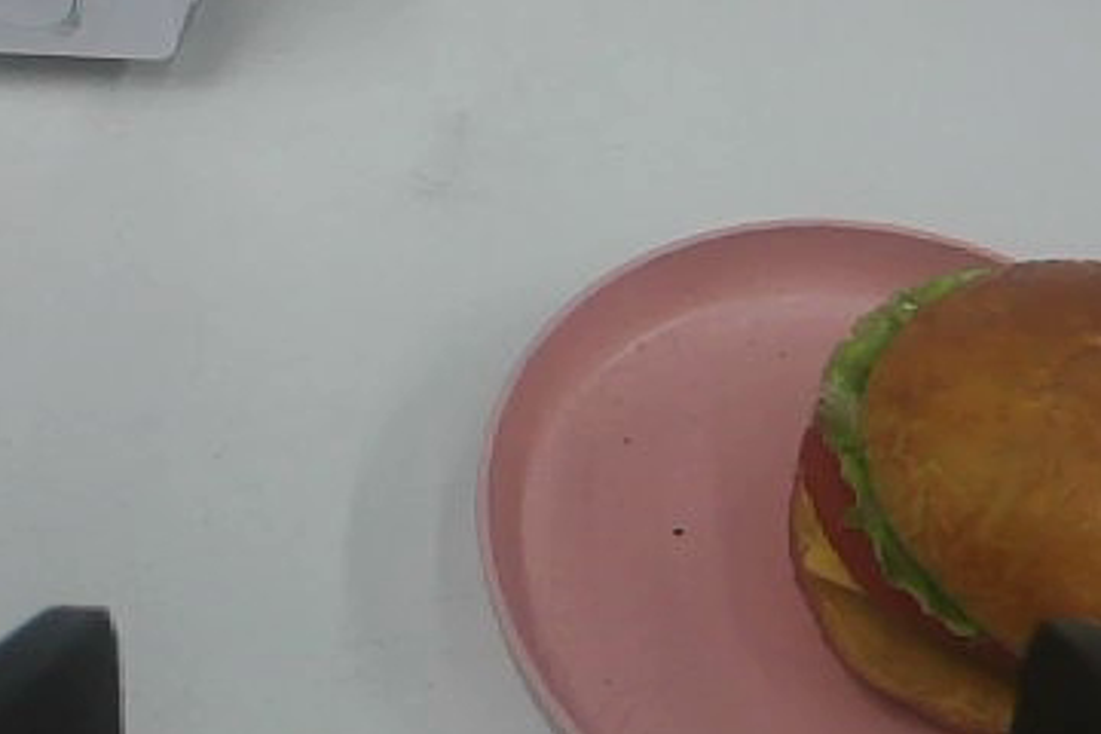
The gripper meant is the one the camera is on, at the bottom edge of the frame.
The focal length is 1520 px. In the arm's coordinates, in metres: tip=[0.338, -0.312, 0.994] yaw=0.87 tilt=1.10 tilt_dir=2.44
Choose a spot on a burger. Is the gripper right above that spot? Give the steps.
Burger: pixel (1062, 493)
Going straight down, the gripper lands: below the image
Gap right in the image ≈ 0.108 m
Gap up in the image ≈ 0.131 m
Image right, in the arm's axes = (cos(yaw), sin(yaw)) = (cos(0.87), sin(0.87)) = (0.645, 0.764)
Image up, in the arm's axes = (-sin(yaw), cos(yaw)) = (-0.764, 0.645)
Move = gap right × image right + gap up × image up = 0.108 × (0.645, 0.764) + 0.131 × (-0.764, 0.645) = (-0.030, 0.167) m
Target = tip + move = (0.338, -0.312) + (-0.030, 0.167) = (0.308, -0.145) m
Distance to move = √((-0.030)² + 0.167²) = 0.170 m
Lined up (within 0.02 m)? 0.170 ≥ 0.02, so no
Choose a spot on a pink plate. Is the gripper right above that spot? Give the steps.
Pink plate: pixel (652, 573)
Going straight down, the gripper lands: below the image
Gap right in the image ≈ 0.027 m
Gap up in the image ≈ 0.164 m
Image right, in the arm's axes = (cos(yaw), sin(yaw)) = (cos(0.87), sin(0.87)) = (0.645, 0.764)
Image up, in the arm's axes = (-sin(yaw), cos(yaw)) = (-0.764, 0.645)
Move = gap right × image right + gap up × image up = 0.027 × (0.645, 0.764) + 0.164 × (-0.764, 0.645) = (-0.108, 0.126) m
Target = tip + move = (0.338, -0.312) + (-0.108, 0.126) = (0.230, -0.186) m
Distance to move = √((-0.108)² + 0.126²) = 0.166 m
Lined up (within 0.02 m)? 0.166 ≥ 0.02, so no
